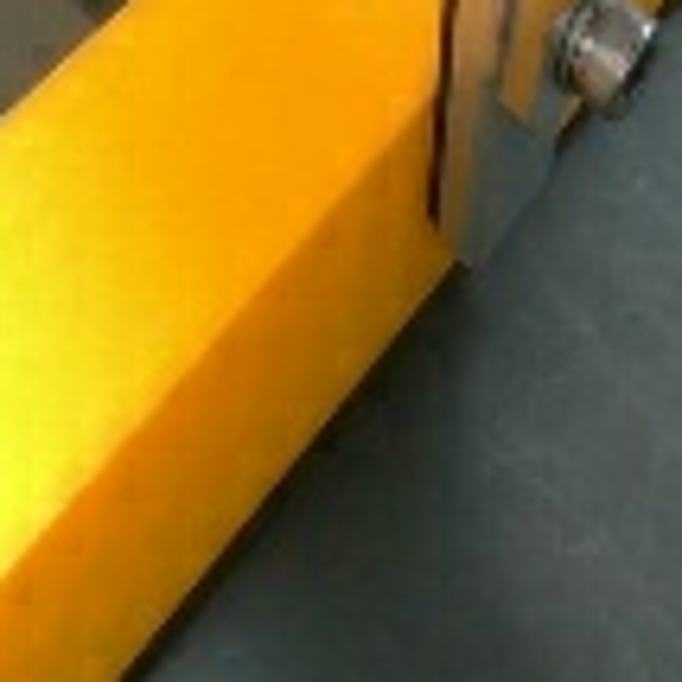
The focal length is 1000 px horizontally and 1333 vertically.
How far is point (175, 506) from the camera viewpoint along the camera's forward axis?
11.8cm

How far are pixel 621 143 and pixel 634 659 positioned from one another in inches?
2.76

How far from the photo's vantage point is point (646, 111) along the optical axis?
0.593 ft

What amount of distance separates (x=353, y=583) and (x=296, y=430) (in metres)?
0.021

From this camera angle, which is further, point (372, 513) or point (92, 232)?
point (372, 513)

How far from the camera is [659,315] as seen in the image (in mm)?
164

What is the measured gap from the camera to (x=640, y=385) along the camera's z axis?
0.524 feet

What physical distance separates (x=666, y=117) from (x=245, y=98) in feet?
0.304

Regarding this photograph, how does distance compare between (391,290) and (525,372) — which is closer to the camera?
(391,290)

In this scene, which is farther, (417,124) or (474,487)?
(474,487)

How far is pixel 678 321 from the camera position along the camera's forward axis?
0.164m

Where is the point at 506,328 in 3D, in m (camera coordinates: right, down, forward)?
(0.027, -0.002, 0.162)

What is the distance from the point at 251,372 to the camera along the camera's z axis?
11.7cm

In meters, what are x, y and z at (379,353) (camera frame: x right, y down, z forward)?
(0.006, 0.001, 0.147)

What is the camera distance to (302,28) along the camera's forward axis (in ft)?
0.411

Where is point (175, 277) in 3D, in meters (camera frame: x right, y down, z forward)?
(-0.018, -0.005, 0.110)

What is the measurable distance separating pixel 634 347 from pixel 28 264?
98 mm

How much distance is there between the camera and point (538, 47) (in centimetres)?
10.7

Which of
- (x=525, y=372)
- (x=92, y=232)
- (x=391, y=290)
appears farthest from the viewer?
(x=525, y=372)

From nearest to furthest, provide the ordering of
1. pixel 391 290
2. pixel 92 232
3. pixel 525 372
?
pixel 92 232 → pixel 391 290 → pixel 525 372

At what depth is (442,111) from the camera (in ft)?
0.393

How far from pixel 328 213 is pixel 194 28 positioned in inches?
1.10
